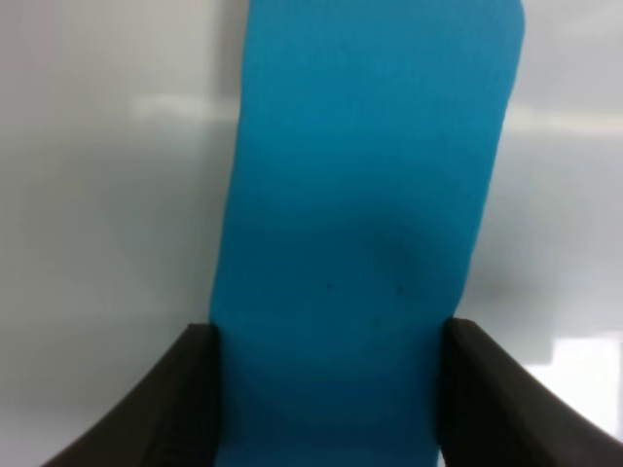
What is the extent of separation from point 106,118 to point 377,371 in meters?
0.075

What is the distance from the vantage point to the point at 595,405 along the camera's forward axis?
13.1 centimetres

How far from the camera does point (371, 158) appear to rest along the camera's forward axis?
0.370 feet

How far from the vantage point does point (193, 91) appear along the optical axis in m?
0.119

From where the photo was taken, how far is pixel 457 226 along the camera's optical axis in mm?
116

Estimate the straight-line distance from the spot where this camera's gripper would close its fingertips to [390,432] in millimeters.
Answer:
15

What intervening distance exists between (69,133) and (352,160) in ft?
0.188

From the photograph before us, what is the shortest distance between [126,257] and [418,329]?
6.2cm

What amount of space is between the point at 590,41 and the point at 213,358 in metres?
0.097

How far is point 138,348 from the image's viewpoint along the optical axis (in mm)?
126

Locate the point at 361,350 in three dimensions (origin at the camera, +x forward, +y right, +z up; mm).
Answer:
(118, 11, -23)

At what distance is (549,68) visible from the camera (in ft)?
0.392

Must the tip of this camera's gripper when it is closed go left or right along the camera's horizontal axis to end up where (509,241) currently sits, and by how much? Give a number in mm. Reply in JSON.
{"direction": "right", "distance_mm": 38}

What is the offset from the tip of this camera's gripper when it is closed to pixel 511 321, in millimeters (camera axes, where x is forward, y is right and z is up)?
(7, 39, 12)

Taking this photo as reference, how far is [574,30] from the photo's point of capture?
119 mm

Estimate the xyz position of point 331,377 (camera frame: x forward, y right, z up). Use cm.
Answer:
(11.9, 0.5, -2.8)

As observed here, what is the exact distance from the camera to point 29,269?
0.123 m

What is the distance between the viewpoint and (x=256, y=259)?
11.5 cm

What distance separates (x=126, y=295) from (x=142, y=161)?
2.8 cm

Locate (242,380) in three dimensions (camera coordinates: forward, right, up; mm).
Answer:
(118, -13, -29)

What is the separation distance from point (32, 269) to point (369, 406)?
7.5 centimetres
